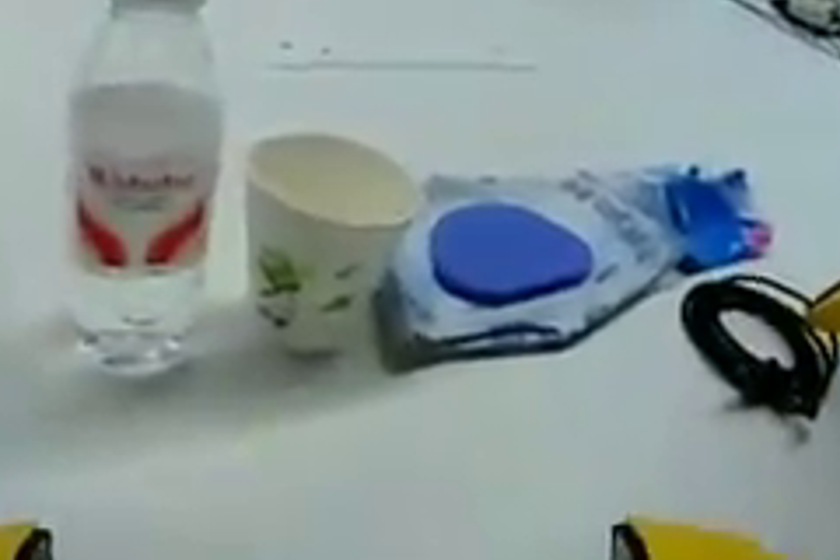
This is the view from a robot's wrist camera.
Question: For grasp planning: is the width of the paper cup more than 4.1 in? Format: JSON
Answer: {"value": false}

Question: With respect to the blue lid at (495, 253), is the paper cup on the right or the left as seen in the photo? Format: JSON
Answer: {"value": "left"}

